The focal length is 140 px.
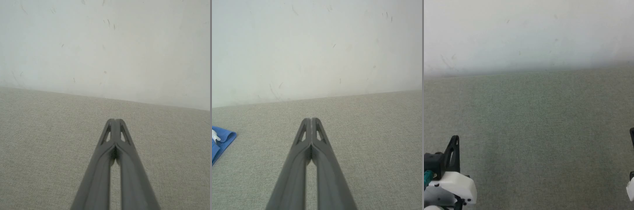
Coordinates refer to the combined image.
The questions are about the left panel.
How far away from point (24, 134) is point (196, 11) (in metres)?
0.53

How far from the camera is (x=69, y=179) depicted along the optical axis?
225 millimetres

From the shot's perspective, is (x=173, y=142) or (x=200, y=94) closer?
(x=173, y=142)

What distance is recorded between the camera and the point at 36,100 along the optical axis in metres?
0.42

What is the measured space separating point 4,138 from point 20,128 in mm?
33

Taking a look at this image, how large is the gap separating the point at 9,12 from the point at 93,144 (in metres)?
0.52

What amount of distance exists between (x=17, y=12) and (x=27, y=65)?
0.592 ft

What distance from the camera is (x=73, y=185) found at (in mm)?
218

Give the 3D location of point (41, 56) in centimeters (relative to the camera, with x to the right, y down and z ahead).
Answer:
(-23.4, -17.9, 54.5)

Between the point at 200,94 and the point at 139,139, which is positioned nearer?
the point at 139,139

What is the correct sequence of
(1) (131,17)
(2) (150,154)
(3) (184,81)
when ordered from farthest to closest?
1. (3) (184,81)
2. (1) (131,17)
3. (2) (150,154)

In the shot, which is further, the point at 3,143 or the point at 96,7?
the point at 96,7

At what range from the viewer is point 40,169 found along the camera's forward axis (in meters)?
0.24

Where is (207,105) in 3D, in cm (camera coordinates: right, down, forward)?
(38.6, 0.0, 51.8)

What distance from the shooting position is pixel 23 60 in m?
0.57

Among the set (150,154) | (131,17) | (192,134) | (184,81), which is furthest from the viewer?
(184,81)

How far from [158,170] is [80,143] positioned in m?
0.15

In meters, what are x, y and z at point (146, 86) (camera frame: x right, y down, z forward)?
(0.151, -0.069, 0.526)

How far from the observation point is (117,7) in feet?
1.35

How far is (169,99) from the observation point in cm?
53.7

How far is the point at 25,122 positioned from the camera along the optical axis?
0.33 meters

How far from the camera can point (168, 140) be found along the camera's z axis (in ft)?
0.99

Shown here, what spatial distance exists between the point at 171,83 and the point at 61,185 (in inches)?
18.00
